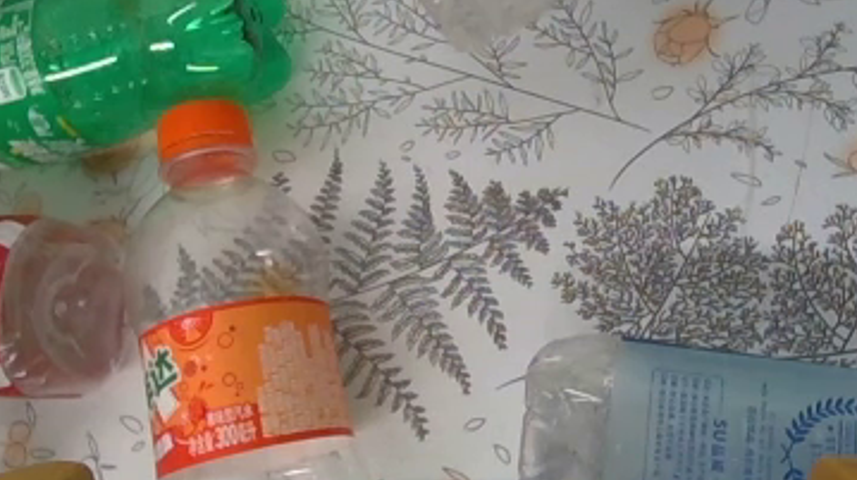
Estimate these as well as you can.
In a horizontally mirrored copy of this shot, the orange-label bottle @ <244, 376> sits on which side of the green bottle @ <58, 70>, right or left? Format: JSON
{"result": "left"}
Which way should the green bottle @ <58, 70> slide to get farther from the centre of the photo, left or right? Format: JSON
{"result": "left"}
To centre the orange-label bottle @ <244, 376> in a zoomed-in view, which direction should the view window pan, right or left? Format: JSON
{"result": "left"}
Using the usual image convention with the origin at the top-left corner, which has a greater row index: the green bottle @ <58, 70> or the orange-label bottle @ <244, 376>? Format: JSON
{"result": "the orange-label bottle"}
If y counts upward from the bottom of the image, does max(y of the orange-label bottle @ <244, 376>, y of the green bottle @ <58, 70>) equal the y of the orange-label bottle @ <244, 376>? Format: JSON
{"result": "no"}
